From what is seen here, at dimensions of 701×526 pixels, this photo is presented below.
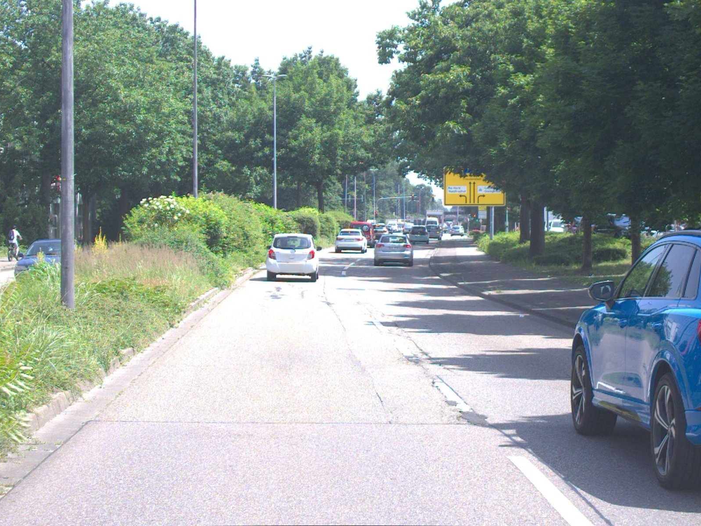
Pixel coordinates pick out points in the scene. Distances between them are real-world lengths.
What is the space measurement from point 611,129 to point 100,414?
18.2 m

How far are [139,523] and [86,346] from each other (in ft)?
24.7

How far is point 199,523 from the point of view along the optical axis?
8.07m

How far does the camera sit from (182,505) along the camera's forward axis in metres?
8.63

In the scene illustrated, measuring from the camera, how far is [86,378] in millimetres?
13976

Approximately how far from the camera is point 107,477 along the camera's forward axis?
9586 mm

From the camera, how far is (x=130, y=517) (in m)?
8.29

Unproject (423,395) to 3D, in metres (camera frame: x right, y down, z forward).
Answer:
(0.73, 1.32, 15.14)

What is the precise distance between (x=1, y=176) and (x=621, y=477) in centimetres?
6755

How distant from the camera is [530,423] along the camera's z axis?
13.0 m

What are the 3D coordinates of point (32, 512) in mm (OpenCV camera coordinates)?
(-1809, 1406, 8514)

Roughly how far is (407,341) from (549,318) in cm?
820

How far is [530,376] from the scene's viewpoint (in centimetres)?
1767

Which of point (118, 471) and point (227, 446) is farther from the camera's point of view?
point (227, 446)

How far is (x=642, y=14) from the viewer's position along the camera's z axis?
91.0 feet

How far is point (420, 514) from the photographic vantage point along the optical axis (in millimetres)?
8494

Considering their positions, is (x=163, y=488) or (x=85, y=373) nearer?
(x=163, y=488)

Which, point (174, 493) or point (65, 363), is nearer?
point (174, 493)

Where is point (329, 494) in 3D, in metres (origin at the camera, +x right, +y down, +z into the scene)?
(-0.13, 1.40, 9.17)

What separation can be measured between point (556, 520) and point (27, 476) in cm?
347

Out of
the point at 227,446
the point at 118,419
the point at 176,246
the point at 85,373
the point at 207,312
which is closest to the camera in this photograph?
the point at 227,446

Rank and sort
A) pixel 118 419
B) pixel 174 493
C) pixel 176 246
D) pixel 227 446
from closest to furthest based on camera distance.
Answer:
pixel 174 493
pixel 227 446
pixel 118 419
pixel 176 246

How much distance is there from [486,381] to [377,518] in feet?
28.3
